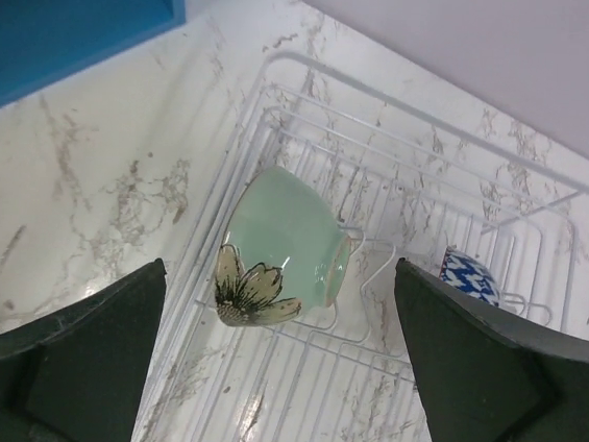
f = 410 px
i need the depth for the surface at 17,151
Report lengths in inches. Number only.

13.6

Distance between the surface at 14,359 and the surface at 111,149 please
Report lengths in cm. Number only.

32.9

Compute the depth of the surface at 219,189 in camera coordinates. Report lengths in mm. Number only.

377

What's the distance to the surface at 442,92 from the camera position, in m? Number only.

0.452

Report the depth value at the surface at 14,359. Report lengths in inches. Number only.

2.7

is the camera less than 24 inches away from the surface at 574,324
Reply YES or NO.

YES

